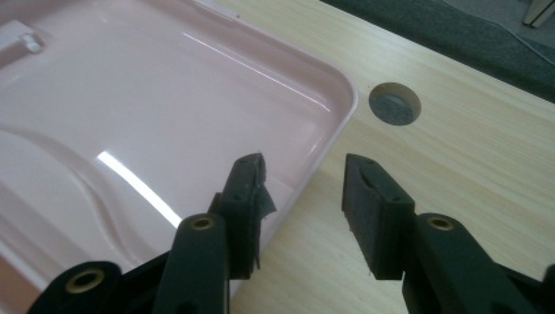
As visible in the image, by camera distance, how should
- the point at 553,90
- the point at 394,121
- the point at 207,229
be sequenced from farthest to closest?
1. the point at 553,90
2. the point at 394,121
3. the point at 207,229

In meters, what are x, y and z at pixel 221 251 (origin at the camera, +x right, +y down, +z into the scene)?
(-0.012, 0.020, 0.061)

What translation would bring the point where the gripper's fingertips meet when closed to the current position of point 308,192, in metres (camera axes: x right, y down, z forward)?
(0.017, 0.021, 0.124)

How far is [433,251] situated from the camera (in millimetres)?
59

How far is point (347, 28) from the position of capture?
31.3cm

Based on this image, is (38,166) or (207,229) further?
(38,166)

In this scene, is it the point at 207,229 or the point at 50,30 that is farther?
the point at 50,30

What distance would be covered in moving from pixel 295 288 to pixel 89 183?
19.0 centimetres

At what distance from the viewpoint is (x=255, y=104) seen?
271 mm

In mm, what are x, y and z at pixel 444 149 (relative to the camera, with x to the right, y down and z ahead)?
(150, -7, 252)

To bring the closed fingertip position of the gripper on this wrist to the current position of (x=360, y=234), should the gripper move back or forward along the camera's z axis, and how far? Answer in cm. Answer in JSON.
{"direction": "back", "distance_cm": 2.6}

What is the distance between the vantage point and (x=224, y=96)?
0.275 metres

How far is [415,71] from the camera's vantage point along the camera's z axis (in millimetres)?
288

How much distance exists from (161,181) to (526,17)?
147.0cm

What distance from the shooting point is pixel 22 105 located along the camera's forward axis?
267 millimetres

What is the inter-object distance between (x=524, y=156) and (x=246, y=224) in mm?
287

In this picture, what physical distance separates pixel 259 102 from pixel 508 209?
0.231 m

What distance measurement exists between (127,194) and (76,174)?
51mm

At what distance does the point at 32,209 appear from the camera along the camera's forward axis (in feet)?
0.752

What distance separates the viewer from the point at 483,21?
1114mm

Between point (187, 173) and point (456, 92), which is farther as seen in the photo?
point (456, 92)

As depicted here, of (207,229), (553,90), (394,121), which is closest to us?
(207,229)

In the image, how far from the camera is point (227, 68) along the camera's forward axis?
0.286 metres

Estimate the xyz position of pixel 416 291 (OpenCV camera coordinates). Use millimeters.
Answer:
(34, 32, 68)

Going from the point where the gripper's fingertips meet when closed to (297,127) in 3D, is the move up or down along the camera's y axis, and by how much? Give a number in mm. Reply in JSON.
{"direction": "up", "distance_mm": 36}

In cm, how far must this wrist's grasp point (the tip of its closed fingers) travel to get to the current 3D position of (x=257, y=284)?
13.1

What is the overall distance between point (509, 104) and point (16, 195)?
0.449 m
